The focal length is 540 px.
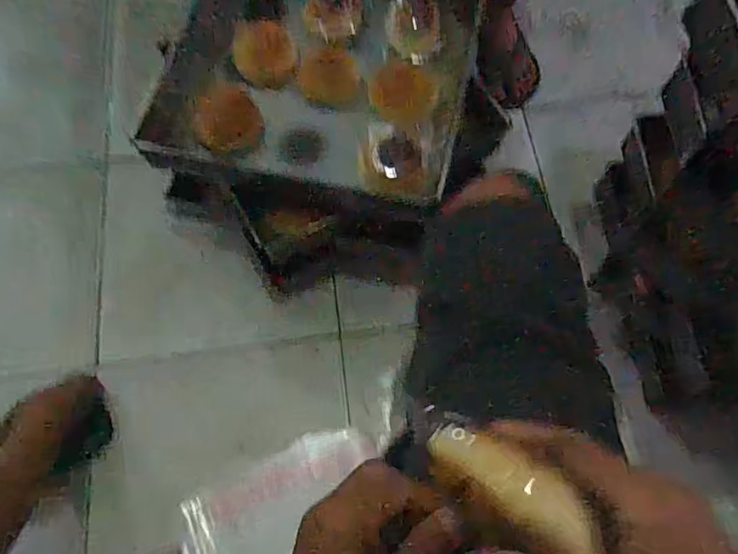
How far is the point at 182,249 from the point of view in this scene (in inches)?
36.12

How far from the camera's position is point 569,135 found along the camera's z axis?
105.4 centimetres

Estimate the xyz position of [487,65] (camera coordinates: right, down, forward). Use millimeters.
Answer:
(238, -425, 1078)

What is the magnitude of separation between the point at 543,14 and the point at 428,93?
14.46 inches

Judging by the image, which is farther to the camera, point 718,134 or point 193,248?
point 193,248

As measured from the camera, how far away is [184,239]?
92.1 centimetres

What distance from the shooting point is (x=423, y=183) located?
0.795 m

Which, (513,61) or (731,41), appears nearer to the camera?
(731,41)

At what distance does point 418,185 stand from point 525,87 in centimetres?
43.5

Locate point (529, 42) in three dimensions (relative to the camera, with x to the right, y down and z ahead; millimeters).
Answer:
(313, -458, 1050)

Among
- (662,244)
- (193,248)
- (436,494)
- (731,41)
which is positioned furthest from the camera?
(193,248)

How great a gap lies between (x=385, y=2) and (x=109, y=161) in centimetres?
49.9

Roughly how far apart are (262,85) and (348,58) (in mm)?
144

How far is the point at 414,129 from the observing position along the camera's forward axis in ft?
2.747

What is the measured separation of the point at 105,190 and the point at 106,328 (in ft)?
0.726

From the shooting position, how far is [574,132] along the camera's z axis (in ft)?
3.444

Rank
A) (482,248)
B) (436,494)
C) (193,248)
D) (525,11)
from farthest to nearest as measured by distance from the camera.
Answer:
(525,11) → (193,248) → (482,248) → (436,494)

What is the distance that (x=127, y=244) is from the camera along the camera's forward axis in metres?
0.873

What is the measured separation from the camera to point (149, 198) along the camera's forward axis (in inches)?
34.83

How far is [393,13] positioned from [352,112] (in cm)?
17.0

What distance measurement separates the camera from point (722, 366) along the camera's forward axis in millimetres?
623

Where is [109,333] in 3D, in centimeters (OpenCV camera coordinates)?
(-42.4, 9.2, 88.0)

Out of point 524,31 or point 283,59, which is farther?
point 524,31
